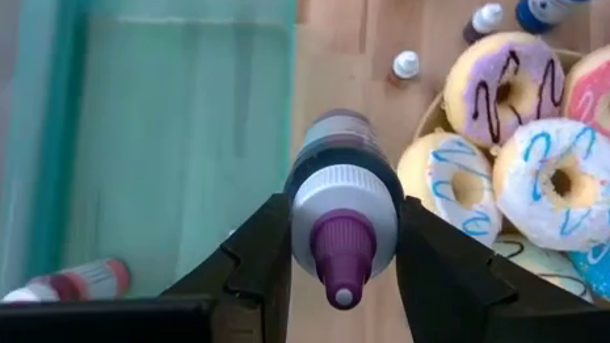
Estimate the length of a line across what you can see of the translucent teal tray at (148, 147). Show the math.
Actual span ≈ 20.4 cm
Opposite edges: (11, 129), (289, 139)
Apparent span = √((289 - 11)² + (139 - 129)²) = 278 px
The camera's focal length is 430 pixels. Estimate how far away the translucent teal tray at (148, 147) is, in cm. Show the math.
Distance from the camera = focal length · actual span / apparent span = 430 · 20.4 / 278 = 31.6 cm
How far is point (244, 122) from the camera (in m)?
0.33
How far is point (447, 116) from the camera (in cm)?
29.6
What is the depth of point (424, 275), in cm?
8.9
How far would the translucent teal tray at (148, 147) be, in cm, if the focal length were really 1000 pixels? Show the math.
Distance from the camera = focal length · actual span / apparent span = 1000 · 20.4 / 278 = 73.4 cm
